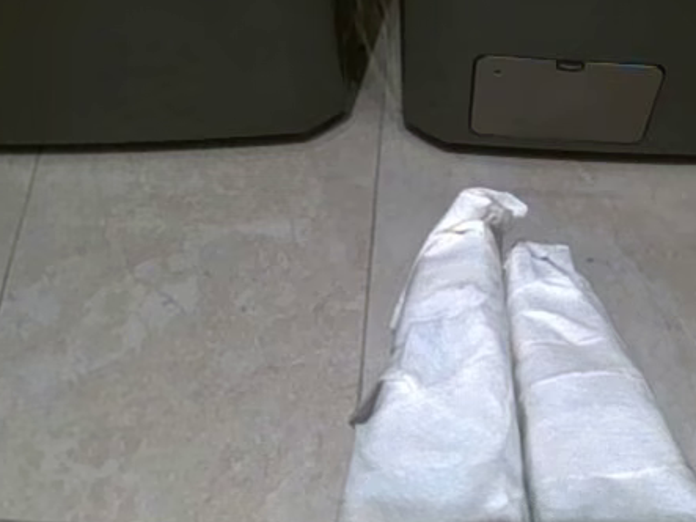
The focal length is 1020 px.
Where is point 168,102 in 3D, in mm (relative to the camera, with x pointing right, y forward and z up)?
(-174, 1033, 153)

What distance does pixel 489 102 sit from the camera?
990mm

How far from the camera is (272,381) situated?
0.97 meters

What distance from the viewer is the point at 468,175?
106.0cm

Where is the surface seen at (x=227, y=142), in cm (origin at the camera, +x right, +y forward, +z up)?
(-12.6, 110.7, 12.3)

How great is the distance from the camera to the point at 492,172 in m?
1.06

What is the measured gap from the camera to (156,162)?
3.623ft

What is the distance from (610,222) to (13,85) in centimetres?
59.5

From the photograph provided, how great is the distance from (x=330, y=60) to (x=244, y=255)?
0.21m

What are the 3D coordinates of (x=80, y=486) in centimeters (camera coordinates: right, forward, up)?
(-24.0, 93.6, -20.6)

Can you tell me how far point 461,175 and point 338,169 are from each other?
0.13 metres

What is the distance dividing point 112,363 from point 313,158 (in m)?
0.30

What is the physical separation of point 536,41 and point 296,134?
0.30 metres

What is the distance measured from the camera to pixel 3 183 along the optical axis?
3.629 ft

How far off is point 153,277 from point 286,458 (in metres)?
0.24

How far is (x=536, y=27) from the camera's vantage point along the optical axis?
888 mm

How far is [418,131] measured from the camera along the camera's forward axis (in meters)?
1.10

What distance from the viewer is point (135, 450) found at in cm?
94.8
